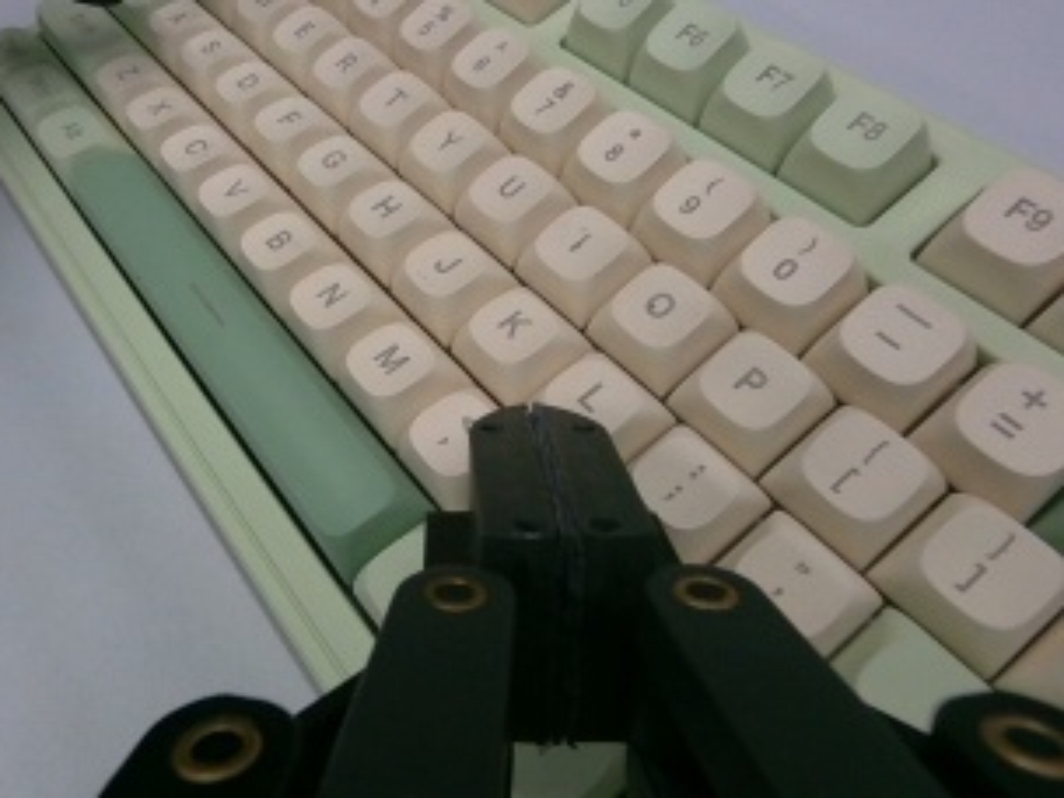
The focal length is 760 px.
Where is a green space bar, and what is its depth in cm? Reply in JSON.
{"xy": [348, 491], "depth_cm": 11.8}
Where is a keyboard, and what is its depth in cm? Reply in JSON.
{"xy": [400, 215], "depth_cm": 14.3}
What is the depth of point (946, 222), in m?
0.124
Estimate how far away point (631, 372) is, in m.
0.123
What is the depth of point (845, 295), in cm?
11.5
